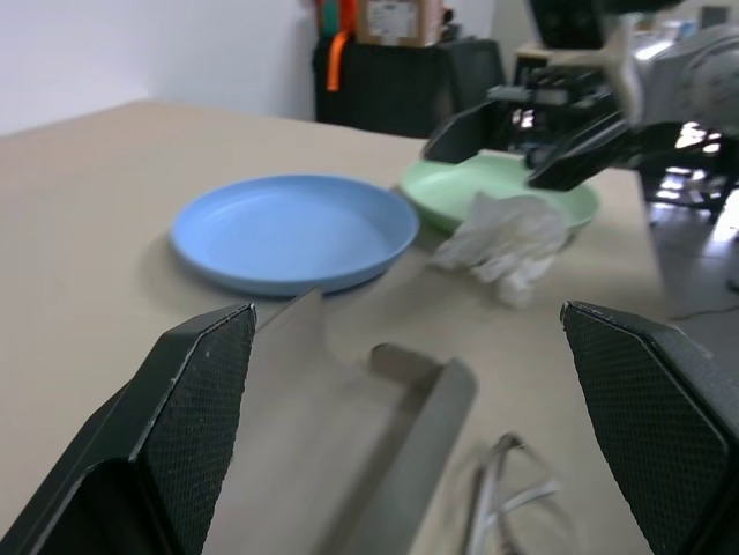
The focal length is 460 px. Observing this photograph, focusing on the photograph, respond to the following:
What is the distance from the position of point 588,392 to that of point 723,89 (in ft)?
0.867

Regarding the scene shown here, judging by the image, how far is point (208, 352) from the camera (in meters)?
0.077

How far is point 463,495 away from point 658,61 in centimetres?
26.1

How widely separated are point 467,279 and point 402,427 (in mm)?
146

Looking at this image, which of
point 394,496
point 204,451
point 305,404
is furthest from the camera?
point 305,404

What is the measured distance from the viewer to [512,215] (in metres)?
0.333

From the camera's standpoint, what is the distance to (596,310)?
0.092m

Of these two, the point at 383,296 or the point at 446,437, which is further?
the point at 383,296

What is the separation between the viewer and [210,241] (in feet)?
1.233

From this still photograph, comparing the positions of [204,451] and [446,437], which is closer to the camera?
[204,451]

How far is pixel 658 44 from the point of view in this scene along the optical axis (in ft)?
0.878

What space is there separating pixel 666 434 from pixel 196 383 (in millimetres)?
72

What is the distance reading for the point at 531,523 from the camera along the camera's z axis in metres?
0.185

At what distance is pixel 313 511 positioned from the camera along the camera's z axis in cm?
18.9

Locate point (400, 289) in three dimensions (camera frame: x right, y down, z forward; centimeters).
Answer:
(2.1, 0.8, 32.8)

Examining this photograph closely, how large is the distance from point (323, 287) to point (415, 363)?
0.098 m

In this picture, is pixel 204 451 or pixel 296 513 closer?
pixel 204 451

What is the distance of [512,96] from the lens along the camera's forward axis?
28.0cm

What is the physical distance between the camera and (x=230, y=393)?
0.086 meters

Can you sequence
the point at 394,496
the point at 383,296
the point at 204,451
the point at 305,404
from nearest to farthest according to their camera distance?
the point at 204,451 → the point at 394,496 → the point at 305,404 → the point at 383,296

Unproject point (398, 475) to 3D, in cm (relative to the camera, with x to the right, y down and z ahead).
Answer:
(1.1, 7.7, 17.8)

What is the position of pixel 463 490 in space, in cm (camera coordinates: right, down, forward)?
(4.0, 9.2, 19.6)

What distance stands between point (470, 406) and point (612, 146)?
0.535 ft
